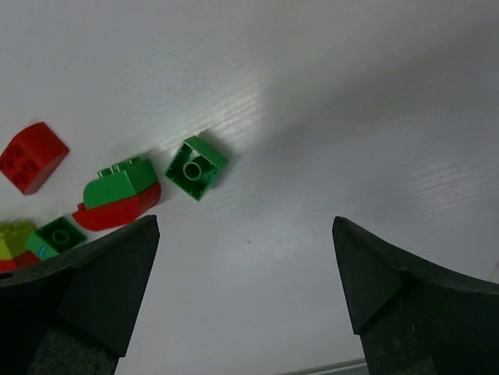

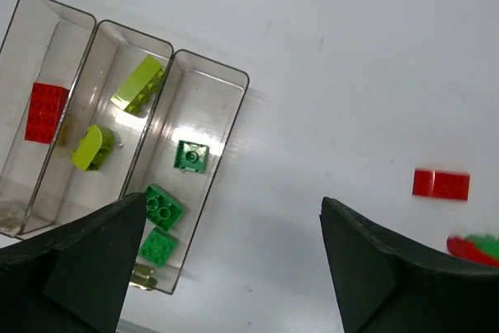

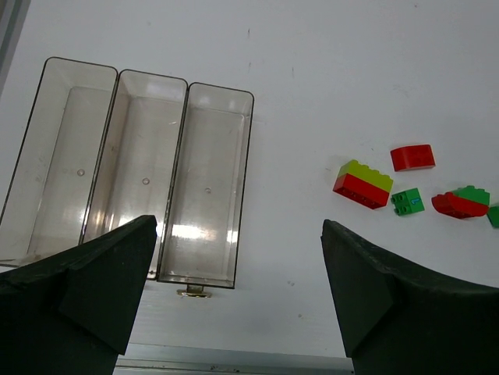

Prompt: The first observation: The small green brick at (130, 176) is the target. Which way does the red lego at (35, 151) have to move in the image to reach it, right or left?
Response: right

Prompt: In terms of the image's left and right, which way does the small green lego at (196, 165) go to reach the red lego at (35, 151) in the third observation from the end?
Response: left

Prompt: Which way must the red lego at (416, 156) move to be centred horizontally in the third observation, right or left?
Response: left

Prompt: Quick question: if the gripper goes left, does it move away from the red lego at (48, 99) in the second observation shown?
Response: no

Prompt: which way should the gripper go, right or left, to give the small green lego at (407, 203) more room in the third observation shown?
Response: left

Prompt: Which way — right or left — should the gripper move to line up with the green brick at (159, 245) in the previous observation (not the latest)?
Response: left

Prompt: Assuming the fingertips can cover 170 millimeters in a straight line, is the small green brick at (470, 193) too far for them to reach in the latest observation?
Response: yes

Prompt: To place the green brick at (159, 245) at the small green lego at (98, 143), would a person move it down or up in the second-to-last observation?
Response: up

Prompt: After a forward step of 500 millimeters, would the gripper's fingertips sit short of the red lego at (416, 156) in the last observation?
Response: no

